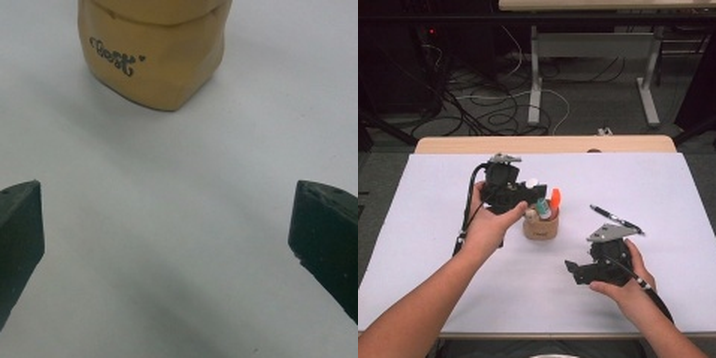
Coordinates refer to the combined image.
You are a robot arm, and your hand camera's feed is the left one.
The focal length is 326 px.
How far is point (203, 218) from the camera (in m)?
0.156
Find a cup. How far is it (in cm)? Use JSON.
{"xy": [154, 48], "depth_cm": 15.2}
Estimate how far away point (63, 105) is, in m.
0.197
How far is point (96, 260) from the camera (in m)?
0.148
